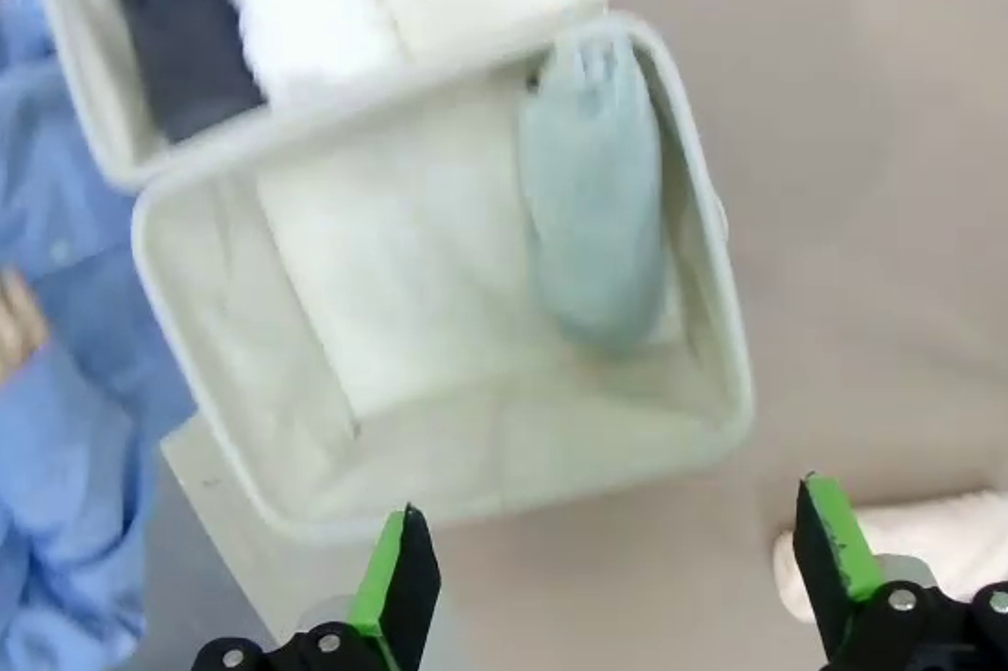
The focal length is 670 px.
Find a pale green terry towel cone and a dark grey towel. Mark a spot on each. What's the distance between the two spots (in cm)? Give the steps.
Pale green terry towel cone: pixel (591, 162), depth ~ 26.8 cm
Dark grey towel: pixel (183, 19), depth ~ 31.6 cm
Offset in the image plane ~ 25.0 cm
Depth offset = 31.6 - 26.8 = 4.8 cm
Distance = sqrt(offset in the image plane**2 + depth offset**2) = sqrt(25.0**2 + 4.8**2) = 25.5 cm
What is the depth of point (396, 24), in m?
0.385
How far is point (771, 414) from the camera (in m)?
0.470
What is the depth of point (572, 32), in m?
0.258
